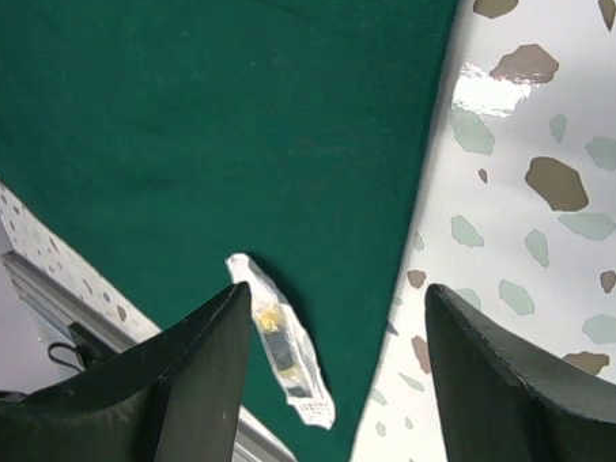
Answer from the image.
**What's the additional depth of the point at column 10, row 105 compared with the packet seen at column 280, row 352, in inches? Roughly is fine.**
6in

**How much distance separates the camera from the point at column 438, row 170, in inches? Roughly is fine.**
8in

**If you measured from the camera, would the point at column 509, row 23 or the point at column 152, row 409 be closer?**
the point at column 152, row 409

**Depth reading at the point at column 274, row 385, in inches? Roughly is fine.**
14in

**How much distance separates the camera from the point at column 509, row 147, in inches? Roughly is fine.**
7in

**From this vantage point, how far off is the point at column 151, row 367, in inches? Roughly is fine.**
3in

